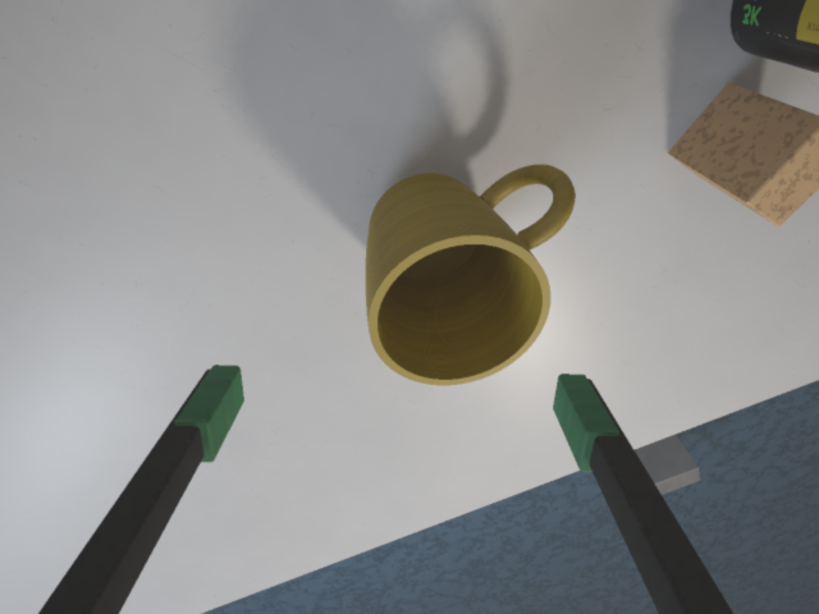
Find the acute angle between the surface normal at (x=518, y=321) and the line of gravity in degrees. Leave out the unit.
88

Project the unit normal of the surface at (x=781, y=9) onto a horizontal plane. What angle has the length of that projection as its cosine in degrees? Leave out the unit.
0

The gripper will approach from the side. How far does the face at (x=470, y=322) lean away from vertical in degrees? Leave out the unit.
5

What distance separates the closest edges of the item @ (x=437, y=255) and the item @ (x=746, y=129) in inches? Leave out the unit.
3.3

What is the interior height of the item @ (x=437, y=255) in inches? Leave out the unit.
3.2

